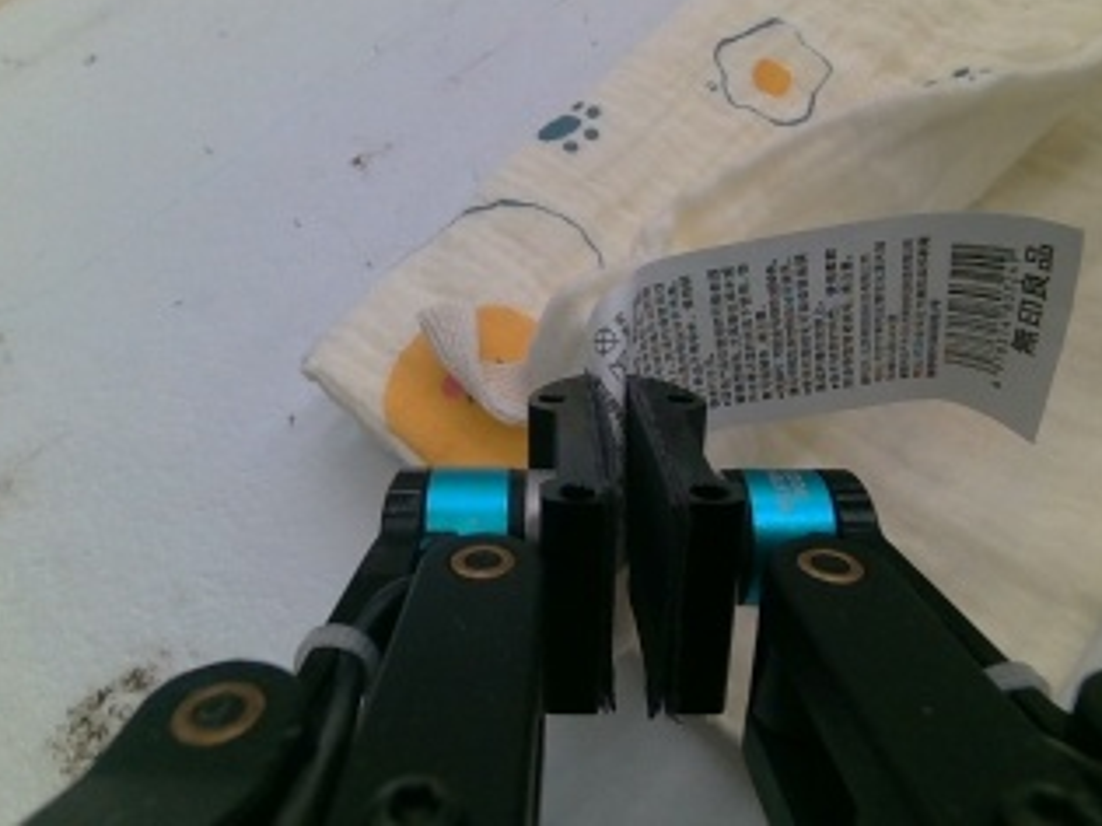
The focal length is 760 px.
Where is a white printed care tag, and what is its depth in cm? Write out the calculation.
Location: (907, 309)
Edge pixels: (828, 406), (837, 228)
Size in the image = sqrt((837 - 828)^2 + (406 - 228)^2) = 178 px
True size: about 3.0 cm
Distance from the camera = focal length * true size / size in the image = 760 * 3.0 / 178 = 12.8 cm
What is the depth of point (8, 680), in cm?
15.4
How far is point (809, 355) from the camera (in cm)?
12.4
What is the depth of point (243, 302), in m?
0.201
